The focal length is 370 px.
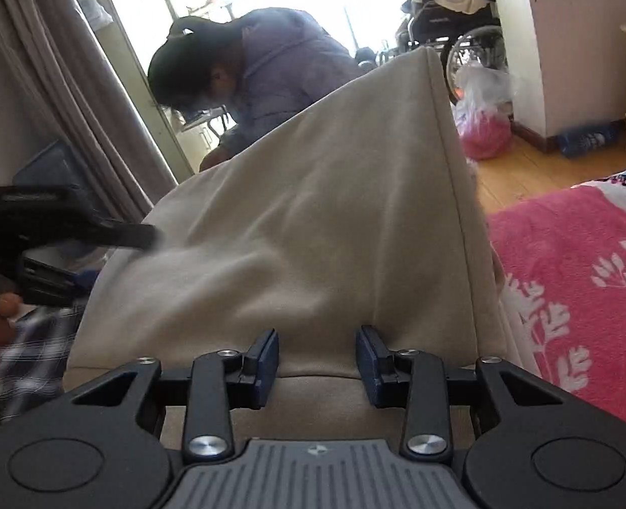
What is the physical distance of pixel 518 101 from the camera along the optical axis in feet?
4.33

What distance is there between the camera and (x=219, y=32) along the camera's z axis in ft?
2.35

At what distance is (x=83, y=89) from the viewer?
0.99 meters

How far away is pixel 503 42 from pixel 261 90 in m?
1.15

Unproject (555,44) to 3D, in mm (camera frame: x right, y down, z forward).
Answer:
(873, -756, 985)

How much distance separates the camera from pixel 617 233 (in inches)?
12.10

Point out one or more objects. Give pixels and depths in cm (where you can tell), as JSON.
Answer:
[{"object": "pink floral blanket", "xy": [623, 280], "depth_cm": 26.6}, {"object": "wheelchair", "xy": [461, 32], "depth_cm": 137.0}, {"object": "beige garment", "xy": [301, 224]}]

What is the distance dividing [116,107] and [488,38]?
152.4cm

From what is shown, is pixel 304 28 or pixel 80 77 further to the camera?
pixel 80 77

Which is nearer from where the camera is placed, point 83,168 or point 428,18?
point 83,168

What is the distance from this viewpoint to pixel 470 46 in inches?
55.06

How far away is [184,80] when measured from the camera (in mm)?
714

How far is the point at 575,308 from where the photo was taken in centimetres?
27.4

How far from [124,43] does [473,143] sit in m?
1.49

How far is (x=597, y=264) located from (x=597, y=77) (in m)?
1.29

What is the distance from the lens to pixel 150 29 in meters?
1.46

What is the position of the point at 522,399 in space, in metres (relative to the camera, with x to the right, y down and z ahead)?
(0.046, 0.032, 0.070)

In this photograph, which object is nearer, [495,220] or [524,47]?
[495,220]
